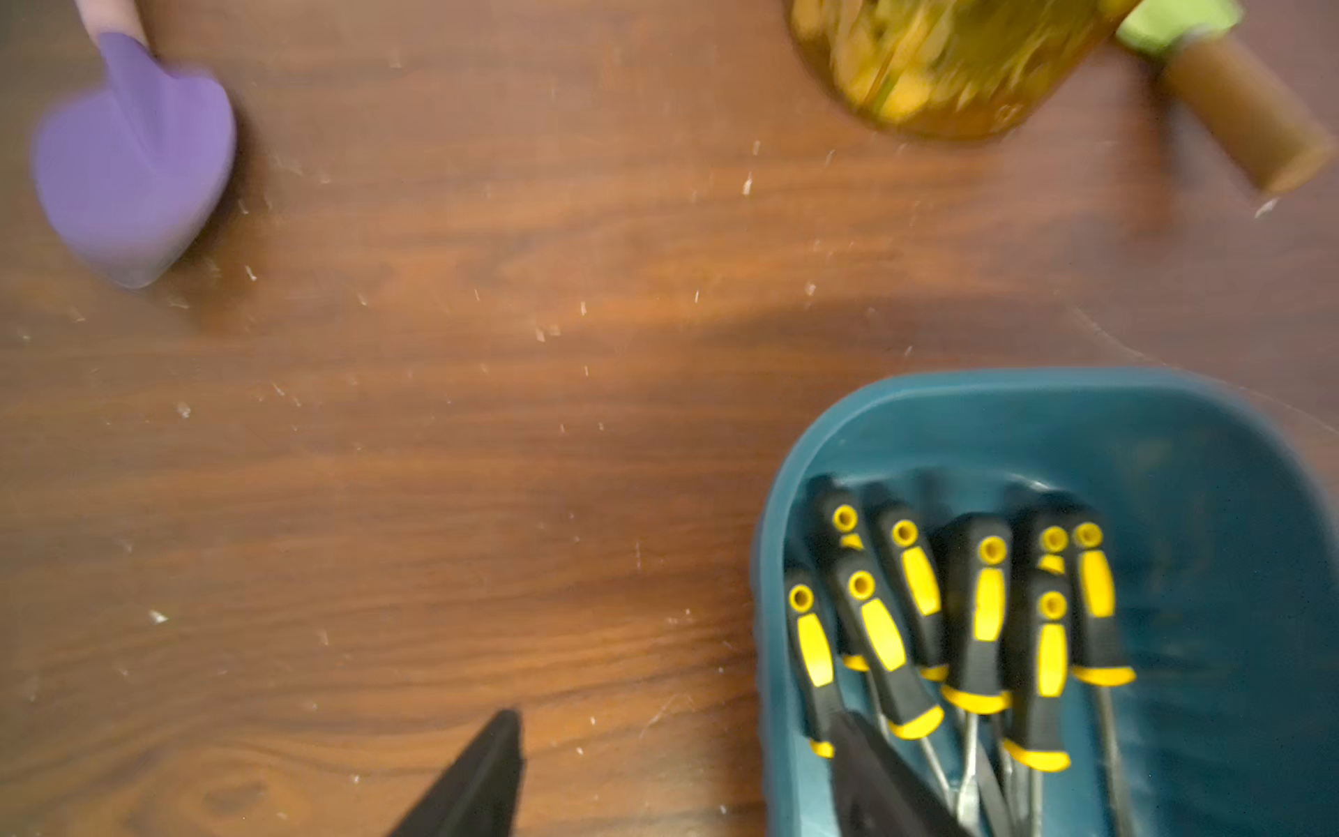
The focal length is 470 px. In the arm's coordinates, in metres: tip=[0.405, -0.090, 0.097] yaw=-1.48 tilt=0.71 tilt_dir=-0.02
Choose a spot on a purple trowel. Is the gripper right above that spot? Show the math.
Purple trowel: pixel (132, 149)
Spot straight below the gripper: (649, 656)
Error right in the image ~ -0.204 m
Error up in the image ~ 0.181 m
Image right, in the arm's axes = (cos(yaw), sin(yaw)) = (cos(-1.48), sin(-1.48)) = (0.091, -0.996)
Image up, in the arm's axes = (-sin(yaw), cos(yaw)) = (0.996, 0.091)
Move = error right * image right + error up * image up = -0.204 * (0.091, -0.996) + 0.181 * (0.996, 0.091) = (0.162, 0.220) m
Goal = tip + move = (0.405, -0.090) + (0.162, 0.220) = (0.567, 0.130) m
Distance to move = sqrt(0.162**2 + 0.220**2) = 0.273 m
Lined up (within 0.02 m)? 0.273 >= 0.02, so no
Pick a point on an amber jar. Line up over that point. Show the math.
Amber jar: pixel (941, 68)
Spot straight below the gripper: (649, 656)
Error right in the image ~ 0.119 m
Error up in the image ~ 0.219 m
Image right, in the arm's axes = (cos(yaw), sin(yaw)) = (cos(-1.48), sin(-1.48)) = (0.091, -0.996)
Image up, in the arm's axes = (-sin(yaw), cos(yaw)) = (0.996, 0.091)
Move = error right * image right + error up * image up = 0.119 * (0.091, -0.996) + 0.219 * (0.996, 0.091) = (0.229, -0.099) m
Goal = tip + move = (0.405, -0.090) + (0.229, -0.099) = (0.634, -0.189) m
Distance to move = sqrt(0.229**2 + (-0.099)**2) = 0.249 m
Already lined up (within 0.02 m)? 0.249 >= 0.02, so no
